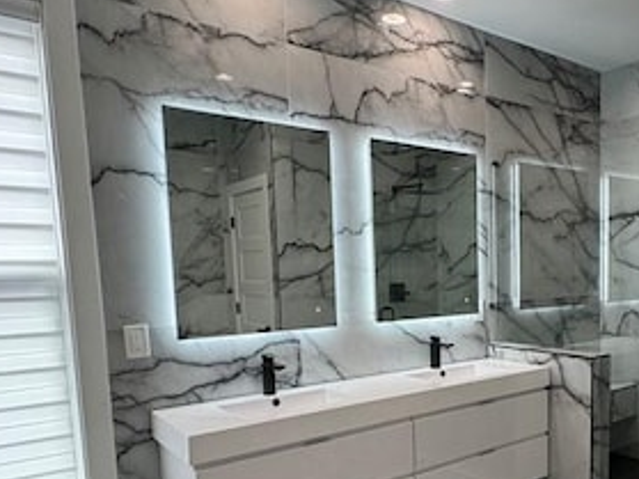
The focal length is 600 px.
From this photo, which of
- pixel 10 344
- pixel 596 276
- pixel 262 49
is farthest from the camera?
pixel 596 276

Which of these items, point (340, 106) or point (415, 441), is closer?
point (415, 441)

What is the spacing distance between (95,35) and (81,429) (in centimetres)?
143

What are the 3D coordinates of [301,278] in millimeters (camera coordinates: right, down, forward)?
(-53, 195, 2910)

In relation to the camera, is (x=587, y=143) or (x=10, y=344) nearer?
(x=10, y=344)

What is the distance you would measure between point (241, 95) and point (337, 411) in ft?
4.61

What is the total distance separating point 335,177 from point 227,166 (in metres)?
0.51

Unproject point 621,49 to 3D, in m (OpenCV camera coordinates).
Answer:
(1.88, -1.19, 3.57)

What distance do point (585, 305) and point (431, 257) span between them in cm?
131

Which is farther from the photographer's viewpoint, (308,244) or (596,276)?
(596,276)

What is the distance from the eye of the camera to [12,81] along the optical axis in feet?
8.07

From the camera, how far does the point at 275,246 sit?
288cm

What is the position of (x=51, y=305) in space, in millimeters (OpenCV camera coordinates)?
(-891, 262, 2436)

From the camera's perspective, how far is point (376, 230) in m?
3.11

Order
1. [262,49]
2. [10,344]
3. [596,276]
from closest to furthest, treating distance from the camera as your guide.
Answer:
[10,344] → [262,49] → [596,276]

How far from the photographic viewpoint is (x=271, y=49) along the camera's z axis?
115 inches

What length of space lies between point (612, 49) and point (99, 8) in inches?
108

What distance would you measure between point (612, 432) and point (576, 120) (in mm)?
2071

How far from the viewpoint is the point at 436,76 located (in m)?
3.34

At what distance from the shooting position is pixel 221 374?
2688 mm

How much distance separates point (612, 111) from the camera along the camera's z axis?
12.8ft

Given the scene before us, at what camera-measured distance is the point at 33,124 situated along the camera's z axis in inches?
97.0

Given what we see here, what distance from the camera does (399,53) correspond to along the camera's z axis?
3226mm
